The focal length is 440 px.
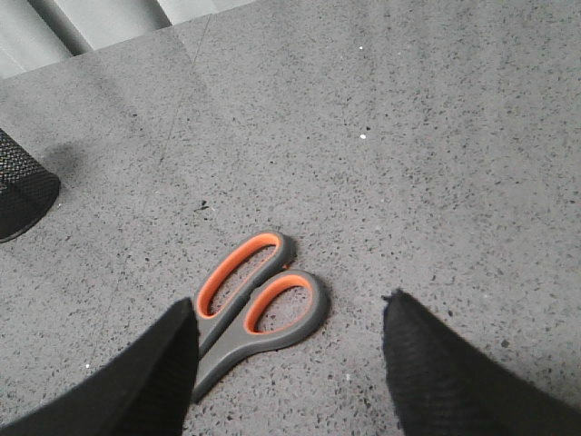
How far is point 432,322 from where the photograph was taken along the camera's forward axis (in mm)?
95

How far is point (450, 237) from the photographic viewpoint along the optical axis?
248 mm

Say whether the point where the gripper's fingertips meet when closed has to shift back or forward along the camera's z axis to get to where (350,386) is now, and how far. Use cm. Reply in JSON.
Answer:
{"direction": "forward", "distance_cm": 10.0}

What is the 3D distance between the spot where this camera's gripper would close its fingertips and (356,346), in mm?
122

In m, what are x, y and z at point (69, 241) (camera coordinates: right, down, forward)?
(-0.182, 0.026, 0.363)

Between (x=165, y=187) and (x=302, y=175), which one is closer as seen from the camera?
(x=302, y=175)

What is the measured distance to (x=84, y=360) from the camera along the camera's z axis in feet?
0.93

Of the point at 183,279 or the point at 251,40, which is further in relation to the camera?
the point at 251,40

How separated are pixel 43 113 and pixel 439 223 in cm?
48.2

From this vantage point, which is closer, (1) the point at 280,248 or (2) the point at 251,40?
(1) the point at 280,248

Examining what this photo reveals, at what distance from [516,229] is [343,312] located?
10.2cm

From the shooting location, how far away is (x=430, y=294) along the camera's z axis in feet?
0.76

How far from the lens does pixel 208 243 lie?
1.015ft

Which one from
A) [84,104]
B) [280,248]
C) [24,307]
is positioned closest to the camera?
[280,248]

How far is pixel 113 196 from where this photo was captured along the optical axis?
1.247 ft

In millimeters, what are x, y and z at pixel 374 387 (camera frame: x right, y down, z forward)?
(38, 85, 214)

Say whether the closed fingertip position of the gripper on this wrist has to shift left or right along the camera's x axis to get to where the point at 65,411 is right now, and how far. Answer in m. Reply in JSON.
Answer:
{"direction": "left", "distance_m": 0.035}

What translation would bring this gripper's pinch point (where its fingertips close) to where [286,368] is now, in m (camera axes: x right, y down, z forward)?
(-0.005, 0.052, 0.117)

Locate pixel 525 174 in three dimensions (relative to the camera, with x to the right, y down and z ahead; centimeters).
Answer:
(13.2, -1.9, 25.6)

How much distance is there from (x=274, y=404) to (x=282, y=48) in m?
0.33

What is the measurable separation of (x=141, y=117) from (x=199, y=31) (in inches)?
5.61

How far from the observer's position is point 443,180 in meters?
0.27

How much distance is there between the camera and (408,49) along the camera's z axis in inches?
14.38

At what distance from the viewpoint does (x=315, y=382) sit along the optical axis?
0.23m

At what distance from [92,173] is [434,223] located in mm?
312

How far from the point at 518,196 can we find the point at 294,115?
0.599 ft

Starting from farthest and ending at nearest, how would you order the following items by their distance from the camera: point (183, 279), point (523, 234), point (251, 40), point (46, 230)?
point (251, 40)
point (46, 230)
point (183, 279)
point (523, 234)
